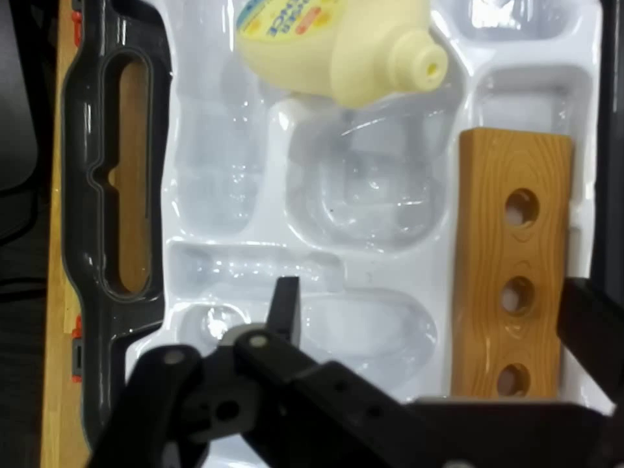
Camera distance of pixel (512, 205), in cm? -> 16.3 centimetres
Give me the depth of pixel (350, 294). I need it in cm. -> 18.6 centimetres
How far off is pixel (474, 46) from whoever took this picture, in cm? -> 16.5 centimetres
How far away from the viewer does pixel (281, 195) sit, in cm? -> 18.2 centimetres
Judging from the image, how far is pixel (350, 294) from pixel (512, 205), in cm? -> 6.9 centimetres
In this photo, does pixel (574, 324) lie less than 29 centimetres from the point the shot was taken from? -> yes
